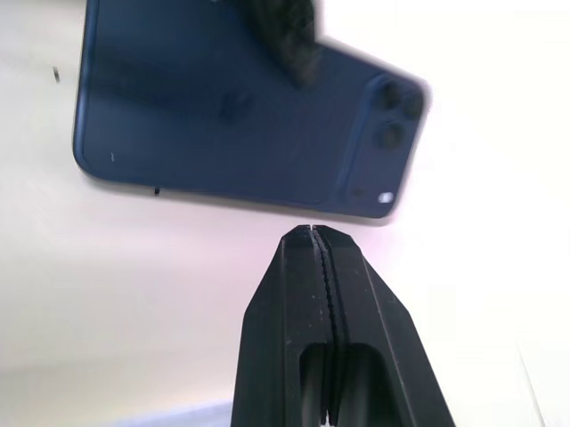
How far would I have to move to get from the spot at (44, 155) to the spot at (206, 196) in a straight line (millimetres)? It comes to 60 mm.
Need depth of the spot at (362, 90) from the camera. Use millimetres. I'd estimate 162 mm.
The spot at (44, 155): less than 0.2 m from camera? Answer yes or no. Yes.
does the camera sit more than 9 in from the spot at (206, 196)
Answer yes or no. No.
